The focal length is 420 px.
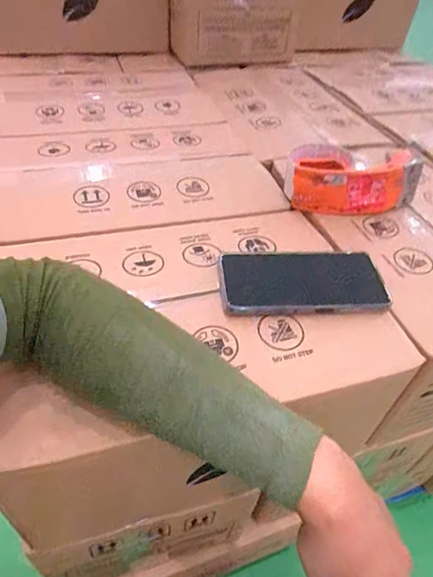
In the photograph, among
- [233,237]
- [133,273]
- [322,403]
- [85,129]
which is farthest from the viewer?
[85,129]

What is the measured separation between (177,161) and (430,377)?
0.417 meters

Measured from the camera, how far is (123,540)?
451 mm

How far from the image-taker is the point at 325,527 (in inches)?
10.64

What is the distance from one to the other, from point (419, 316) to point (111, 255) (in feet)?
1.044

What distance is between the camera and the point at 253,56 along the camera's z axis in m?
0.899

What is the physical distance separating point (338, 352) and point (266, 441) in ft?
0.438

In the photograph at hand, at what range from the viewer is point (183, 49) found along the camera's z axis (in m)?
0.837

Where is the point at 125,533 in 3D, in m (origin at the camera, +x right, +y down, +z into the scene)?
(-0.095, 0.256, 0.437)

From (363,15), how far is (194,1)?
49.2 cm

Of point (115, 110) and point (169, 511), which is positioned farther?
point (115, 110)

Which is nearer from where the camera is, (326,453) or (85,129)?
(326,453)

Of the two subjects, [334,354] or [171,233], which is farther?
[171,233]

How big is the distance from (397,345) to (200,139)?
0.422 meters

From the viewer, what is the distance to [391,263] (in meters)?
0.454

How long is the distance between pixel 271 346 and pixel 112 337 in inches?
5.82

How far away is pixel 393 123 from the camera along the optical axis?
731 millimetres

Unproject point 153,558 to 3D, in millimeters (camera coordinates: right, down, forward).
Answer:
(-79, 339, 524)

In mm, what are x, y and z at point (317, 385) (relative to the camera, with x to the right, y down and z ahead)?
(86, 83, 353)

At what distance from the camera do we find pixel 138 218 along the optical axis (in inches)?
19.48

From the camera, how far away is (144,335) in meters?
0.294

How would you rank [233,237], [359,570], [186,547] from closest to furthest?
[359,570]
[233,237]
[186,547]

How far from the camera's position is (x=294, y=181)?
0.509m
